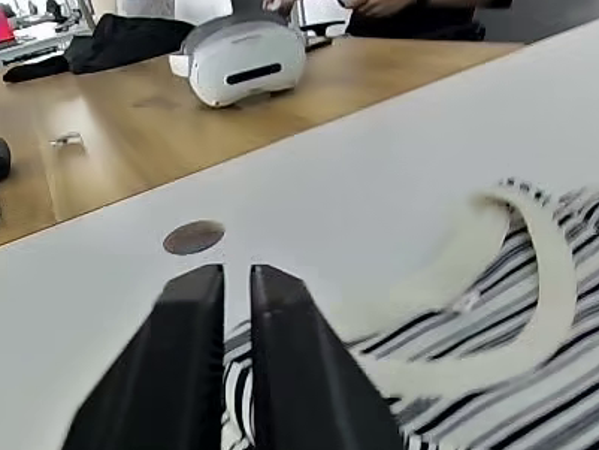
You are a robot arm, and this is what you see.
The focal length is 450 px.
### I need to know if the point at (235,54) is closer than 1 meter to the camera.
yes

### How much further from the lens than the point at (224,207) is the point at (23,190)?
0.125 meters

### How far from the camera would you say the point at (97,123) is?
0.729 meters

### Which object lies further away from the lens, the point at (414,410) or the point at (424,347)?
the point at (424,347)

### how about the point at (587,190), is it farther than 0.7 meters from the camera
no

